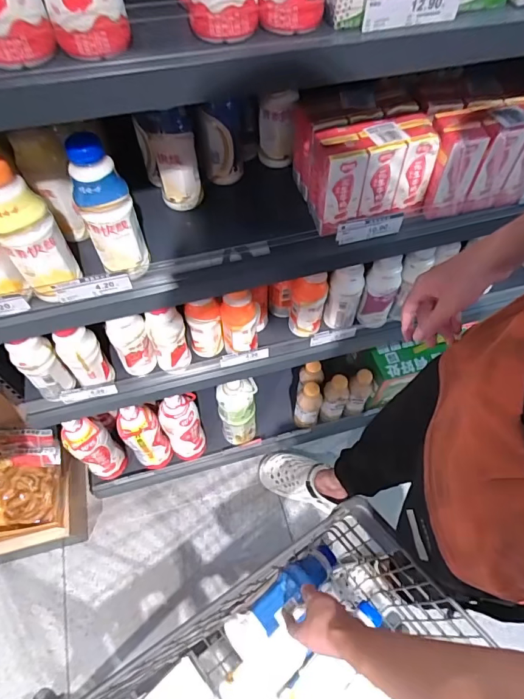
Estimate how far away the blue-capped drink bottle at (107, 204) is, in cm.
54.6
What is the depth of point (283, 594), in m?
0.623
